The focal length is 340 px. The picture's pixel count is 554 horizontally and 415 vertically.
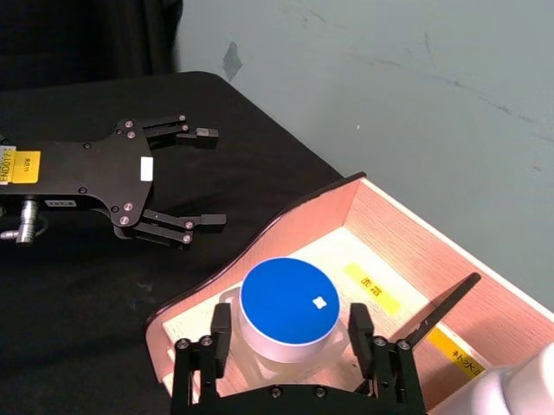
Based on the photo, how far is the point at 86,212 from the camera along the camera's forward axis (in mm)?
389

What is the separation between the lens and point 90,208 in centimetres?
24.0

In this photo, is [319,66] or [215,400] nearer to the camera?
[215,400]

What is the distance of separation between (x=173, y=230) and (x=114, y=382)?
5.26 inches

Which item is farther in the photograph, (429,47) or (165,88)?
(165,88)

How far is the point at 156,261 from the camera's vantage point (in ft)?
1.158

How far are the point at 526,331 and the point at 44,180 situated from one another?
12.61 inches

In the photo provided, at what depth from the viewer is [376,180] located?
18.74 inches

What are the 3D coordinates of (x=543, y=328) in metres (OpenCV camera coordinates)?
(0.159, 0.071, 0.200)

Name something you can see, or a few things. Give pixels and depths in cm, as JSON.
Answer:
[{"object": "blue lid", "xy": [287, 299], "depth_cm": 15.5}]

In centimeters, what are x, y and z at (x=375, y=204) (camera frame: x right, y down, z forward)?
(7.9, -0.3, 26.9)

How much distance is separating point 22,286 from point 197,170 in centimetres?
24.2

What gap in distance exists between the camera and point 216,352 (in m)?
0.136

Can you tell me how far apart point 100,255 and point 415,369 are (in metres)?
0.322

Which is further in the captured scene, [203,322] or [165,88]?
[165,88]

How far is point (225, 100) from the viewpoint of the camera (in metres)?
0.650

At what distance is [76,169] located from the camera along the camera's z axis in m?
0.231

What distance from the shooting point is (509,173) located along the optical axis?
33.3cm
